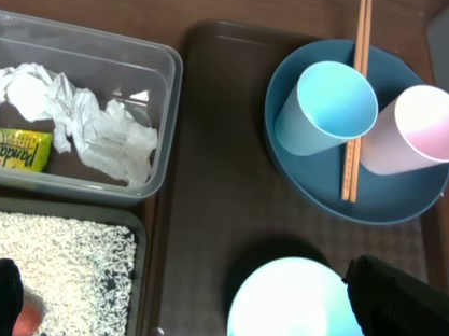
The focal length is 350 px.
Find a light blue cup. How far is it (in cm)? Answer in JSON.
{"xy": [326, 117], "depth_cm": 36.5}
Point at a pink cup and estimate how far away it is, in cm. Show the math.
Position in the image: (420, 136)
Endpoints: (405, 90), (421, 167)
Span in the image = √((421 − 405)² + (167 − 90)²) = 79 px
Physical span ≈ 7.3 cm
Depth = focal length × physical span ÷ span in the image = 350 × 7.3 ÷ 79 = 32.3 cm
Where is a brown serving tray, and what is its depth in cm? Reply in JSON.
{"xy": [236, 222], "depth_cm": 35.1}
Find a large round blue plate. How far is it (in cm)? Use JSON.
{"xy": [396, 196], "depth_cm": 36.1}
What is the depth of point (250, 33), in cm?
42.1
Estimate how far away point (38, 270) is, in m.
0.31
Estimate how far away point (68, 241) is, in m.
0.32
